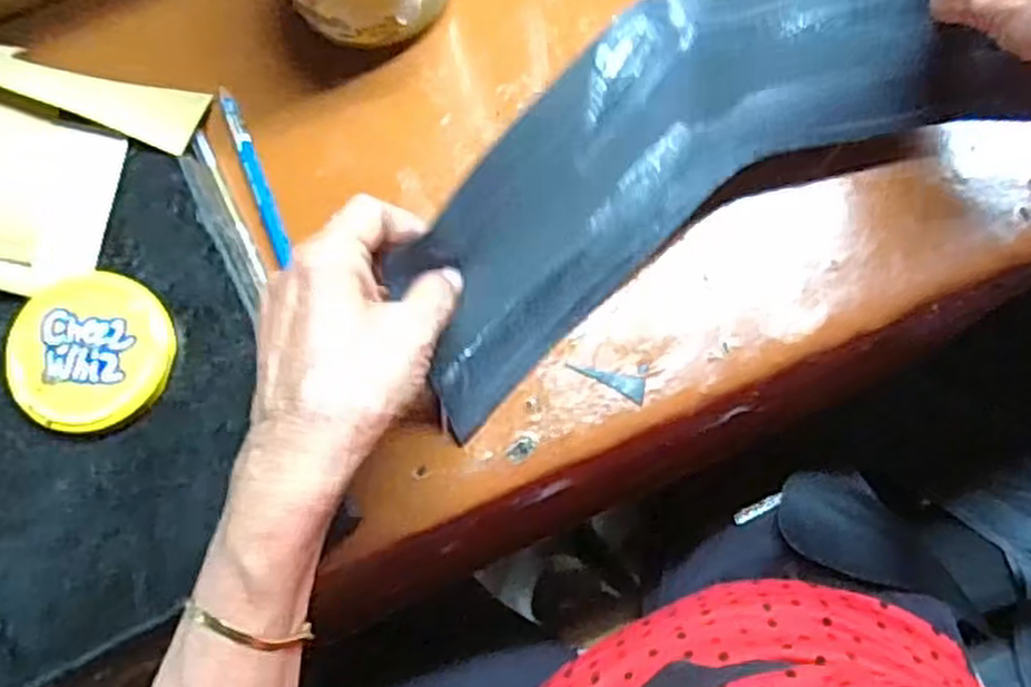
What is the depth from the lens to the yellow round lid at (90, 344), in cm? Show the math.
Opposite edges: (4, 351), (178, 351)
True span across the view: about 7.7 cm
Span in the image = 178 - 4 = 174 px
Focal length: about 810 px
Distance = focal length * true span / span in the image = 810 * 7.7 / 174 = 35.8 cm
